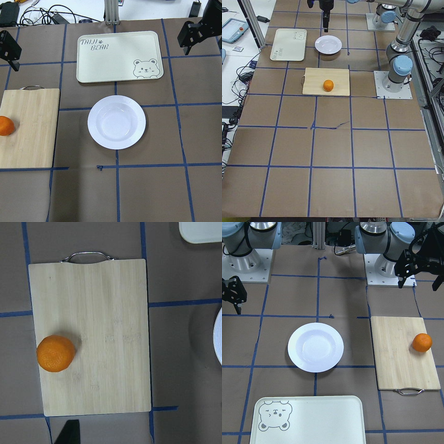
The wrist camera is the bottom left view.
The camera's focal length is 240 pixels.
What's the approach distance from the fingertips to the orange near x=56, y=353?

11.4 in.

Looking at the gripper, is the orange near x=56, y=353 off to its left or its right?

Left.

